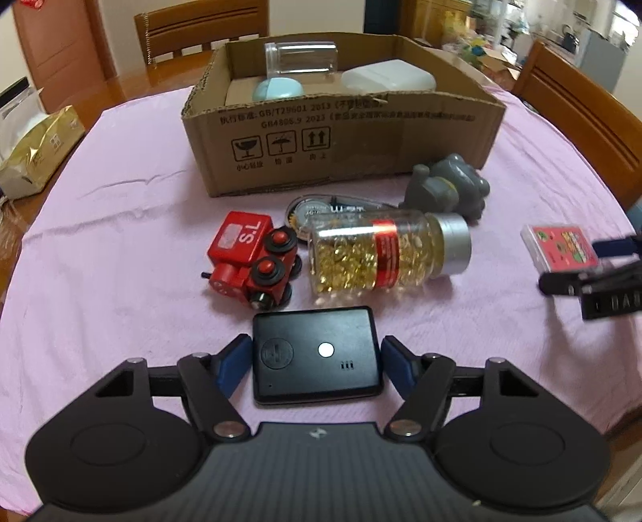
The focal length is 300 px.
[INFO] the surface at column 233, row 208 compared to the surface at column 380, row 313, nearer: the surface at column 380, row 313
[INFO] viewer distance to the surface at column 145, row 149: 26.2 cm
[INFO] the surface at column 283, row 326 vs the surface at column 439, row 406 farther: the surface at column 283, row 326
